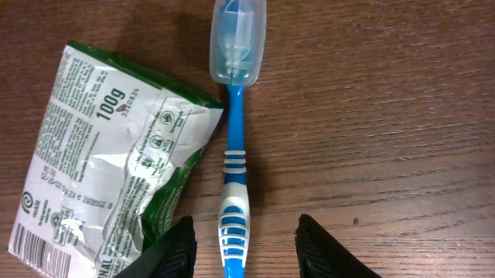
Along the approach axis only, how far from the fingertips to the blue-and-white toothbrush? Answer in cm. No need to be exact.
Something like 2 centimetres.
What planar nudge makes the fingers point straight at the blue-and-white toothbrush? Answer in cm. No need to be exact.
It needs 0 centimetres left and 7 centimetres up.
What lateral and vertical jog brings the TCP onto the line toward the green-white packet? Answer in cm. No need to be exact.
Move 4 centimetres left and 4 centimetres up to align with the green-white packet.
